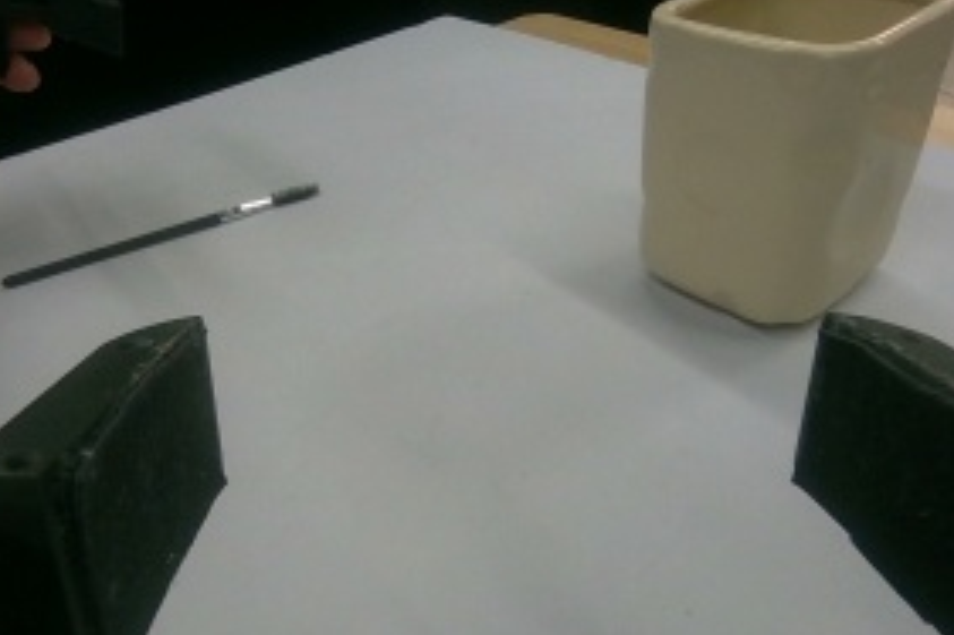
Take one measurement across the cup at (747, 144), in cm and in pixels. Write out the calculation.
Real span ≈ 9.9 cm
Edges: (642, 137), (919, 156)
Span in the image = √((919 − 642)² + (156 − 137)²) = 278 px
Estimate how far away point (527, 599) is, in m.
0.209
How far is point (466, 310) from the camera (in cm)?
32.0
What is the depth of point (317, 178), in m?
0.439
